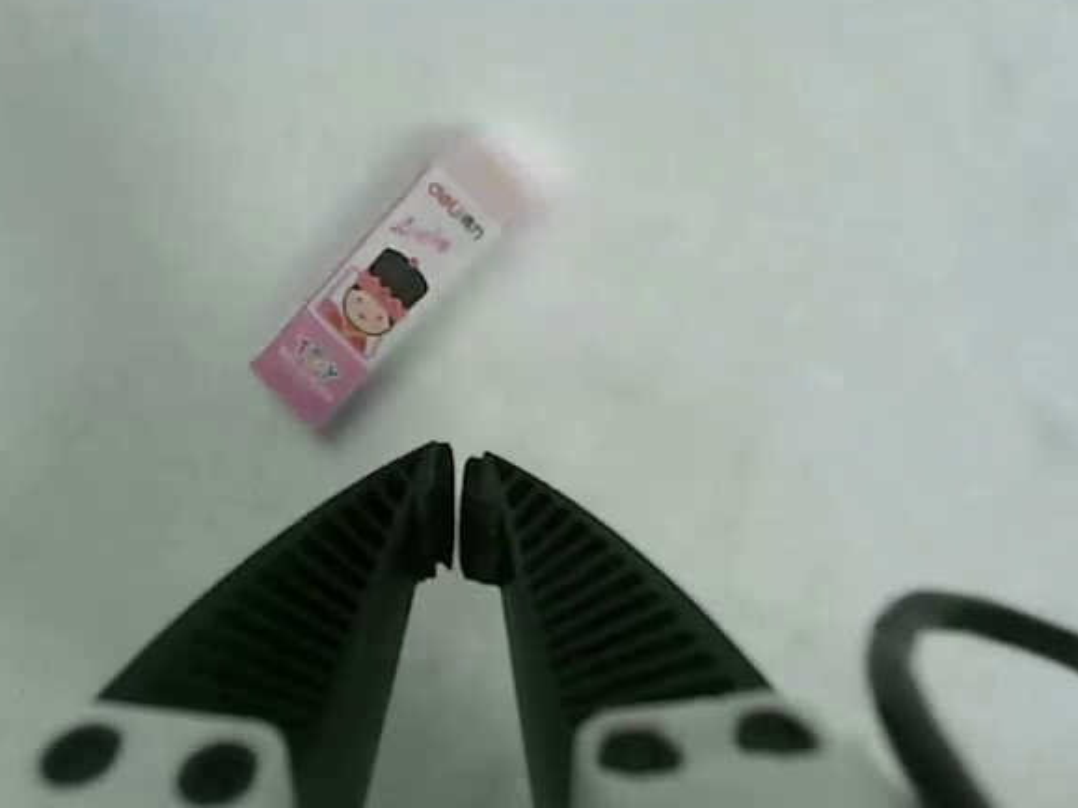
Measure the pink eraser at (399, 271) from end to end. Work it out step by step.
Physical span ≈ 6.6 cm
Opposite edges: (278, 395), (513, 156)
Span in the image = √((513 - 278)² + (395 - 156)²) = 335 px
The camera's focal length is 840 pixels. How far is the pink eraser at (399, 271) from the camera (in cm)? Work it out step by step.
Depth = focal length · physical span / span in the image = 840 · 6.6 / 335 = 16.5 cm
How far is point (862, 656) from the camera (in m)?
0.164
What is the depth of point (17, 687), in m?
0.198
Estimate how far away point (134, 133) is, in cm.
16.0
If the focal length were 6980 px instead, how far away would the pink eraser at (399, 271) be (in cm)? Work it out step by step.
Depth = focal length · physical span / span in the image = 6980 · 6.6 / 335 = 137.5 cm
